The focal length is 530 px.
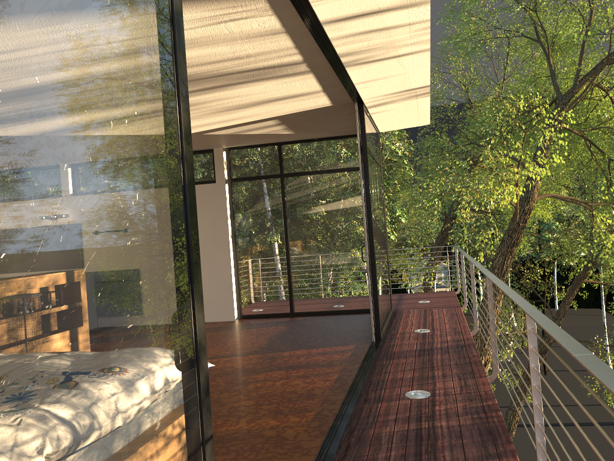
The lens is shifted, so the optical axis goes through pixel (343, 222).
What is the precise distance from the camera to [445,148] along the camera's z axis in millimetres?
11782

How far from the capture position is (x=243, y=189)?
7635 mm

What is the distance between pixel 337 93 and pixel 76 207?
436 cm

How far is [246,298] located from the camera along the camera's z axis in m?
7.62

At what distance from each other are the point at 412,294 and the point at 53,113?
328 inches

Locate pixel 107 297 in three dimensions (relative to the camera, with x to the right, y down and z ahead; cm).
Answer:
(-43, 14, 96)

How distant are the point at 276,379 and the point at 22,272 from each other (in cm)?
376

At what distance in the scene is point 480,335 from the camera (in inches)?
375

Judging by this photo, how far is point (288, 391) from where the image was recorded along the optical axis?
398 cm

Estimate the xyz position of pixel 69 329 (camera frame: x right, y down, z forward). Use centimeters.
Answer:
(-45, 17, 86)

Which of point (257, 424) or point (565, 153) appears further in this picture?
point (565, 153)

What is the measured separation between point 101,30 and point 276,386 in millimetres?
3520

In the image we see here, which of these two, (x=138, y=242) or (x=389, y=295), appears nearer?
(x=138, y=242)

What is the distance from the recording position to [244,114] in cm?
504

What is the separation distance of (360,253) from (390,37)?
3.87 meters

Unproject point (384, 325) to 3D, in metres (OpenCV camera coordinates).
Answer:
(0.45, 1.16, 5.97)

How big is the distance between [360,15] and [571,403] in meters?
34.2

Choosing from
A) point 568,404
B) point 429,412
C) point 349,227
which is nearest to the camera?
point 429,412

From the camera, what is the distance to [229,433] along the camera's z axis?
3.21 metres

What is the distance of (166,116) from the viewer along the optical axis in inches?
49.0

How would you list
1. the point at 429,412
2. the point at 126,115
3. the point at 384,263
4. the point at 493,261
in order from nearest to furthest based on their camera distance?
the point at 126,115
the point at 429,412
the point at 384,263
the point at 493,261

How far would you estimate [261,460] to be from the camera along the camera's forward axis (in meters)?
2.80
